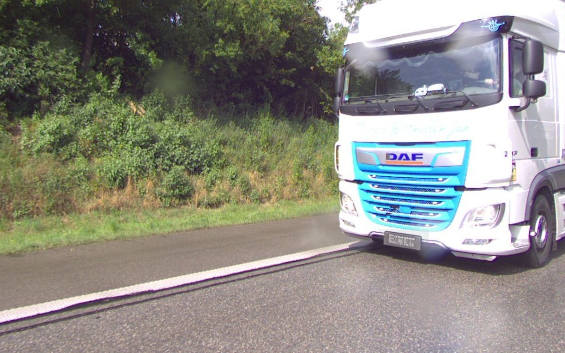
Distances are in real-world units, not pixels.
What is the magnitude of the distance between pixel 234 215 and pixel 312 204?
316 centimetres

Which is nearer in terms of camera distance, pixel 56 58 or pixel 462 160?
pixel 462 160

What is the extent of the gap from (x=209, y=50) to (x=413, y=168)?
1310 cm

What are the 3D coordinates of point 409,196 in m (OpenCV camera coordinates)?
(1.73, 0.26, 6.94)

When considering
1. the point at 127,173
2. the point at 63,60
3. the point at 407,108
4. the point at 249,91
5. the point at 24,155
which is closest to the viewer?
the point at 407,108

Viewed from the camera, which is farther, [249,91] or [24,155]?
[249,91]

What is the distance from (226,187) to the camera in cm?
1452

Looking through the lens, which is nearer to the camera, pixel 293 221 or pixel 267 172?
pixel 293 221

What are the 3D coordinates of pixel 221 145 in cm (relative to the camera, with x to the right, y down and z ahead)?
(-203, -97, 1565)

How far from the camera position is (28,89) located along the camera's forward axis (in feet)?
43.1

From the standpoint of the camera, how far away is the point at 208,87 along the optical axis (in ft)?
68.8

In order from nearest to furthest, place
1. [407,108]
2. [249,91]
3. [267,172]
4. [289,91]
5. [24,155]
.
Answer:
1. [407,108]
2. [24,155]
3. [267,172]
4. [249,91]
5. [289,91]

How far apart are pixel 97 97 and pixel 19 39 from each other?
2.76 meters

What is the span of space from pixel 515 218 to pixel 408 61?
2491 mm

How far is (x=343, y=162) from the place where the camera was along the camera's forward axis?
753 centimetres

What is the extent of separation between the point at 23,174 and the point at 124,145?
3.68 m

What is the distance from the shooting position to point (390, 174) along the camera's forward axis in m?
7.11

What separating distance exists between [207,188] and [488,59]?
8.68 meters

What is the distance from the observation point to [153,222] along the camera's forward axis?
31.8 feet

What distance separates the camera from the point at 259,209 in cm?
1245

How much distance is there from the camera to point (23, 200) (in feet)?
33.1

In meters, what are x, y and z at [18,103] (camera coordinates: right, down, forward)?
(-7.61, -2.02, 12.93)

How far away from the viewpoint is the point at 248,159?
1629 cm
